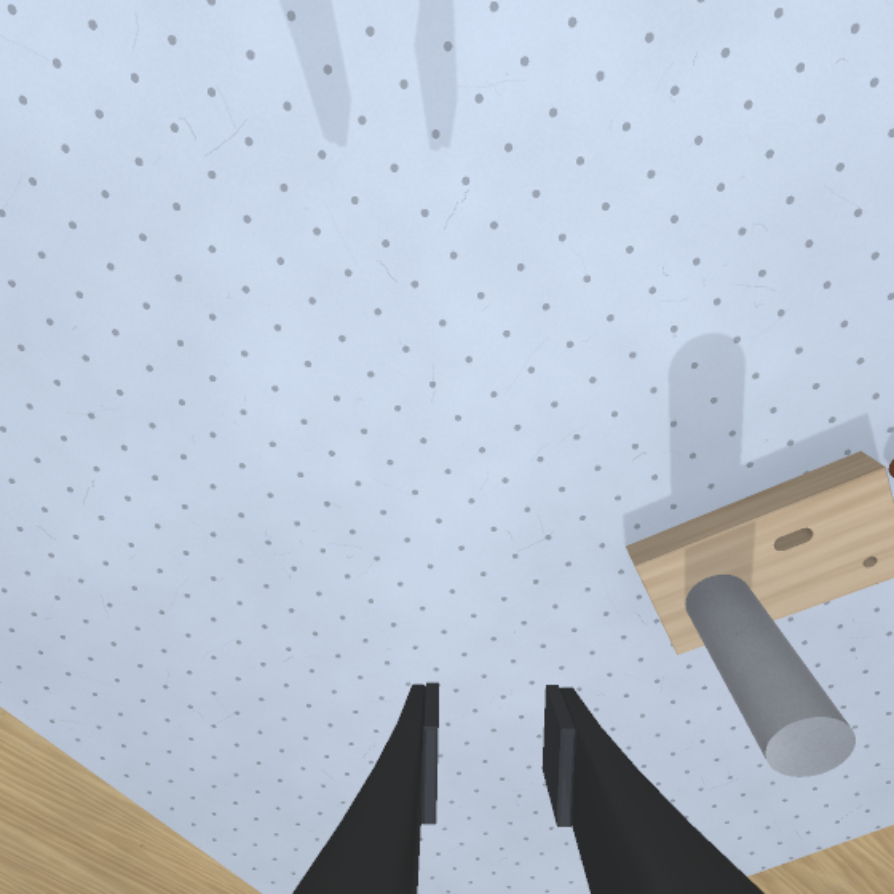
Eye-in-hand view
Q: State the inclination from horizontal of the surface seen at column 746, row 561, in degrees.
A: 0
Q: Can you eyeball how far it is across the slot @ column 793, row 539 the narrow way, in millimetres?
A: 6
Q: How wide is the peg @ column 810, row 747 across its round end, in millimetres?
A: 21
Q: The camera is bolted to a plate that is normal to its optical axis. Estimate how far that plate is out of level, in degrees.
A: 24
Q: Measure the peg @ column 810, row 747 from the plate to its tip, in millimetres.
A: 55
